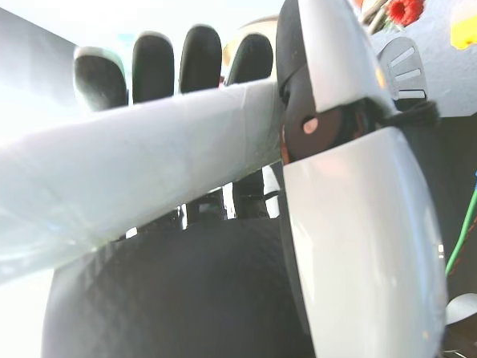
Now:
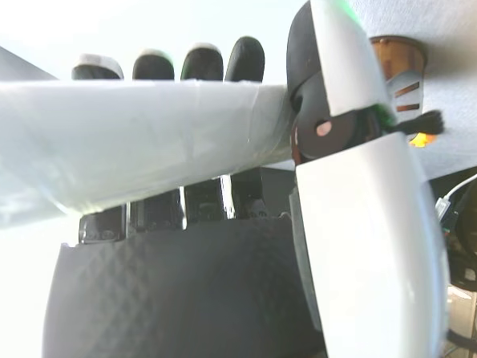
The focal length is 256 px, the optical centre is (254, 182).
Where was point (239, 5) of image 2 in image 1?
out of view
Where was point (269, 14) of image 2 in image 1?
out of view
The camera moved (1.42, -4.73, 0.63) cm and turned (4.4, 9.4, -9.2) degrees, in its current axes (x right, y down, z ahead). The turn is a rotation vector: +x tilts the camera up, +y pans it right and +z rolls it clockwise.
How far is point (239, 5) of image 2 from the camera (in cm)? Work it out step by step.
Same point in image 1: out of view, so can't triangulate
Depth: about 16.4 cm
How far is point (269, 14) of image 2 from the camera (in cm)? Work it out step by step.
Same point in image 1: out of view, so can't triangulate
Depth: about 16.6 cm
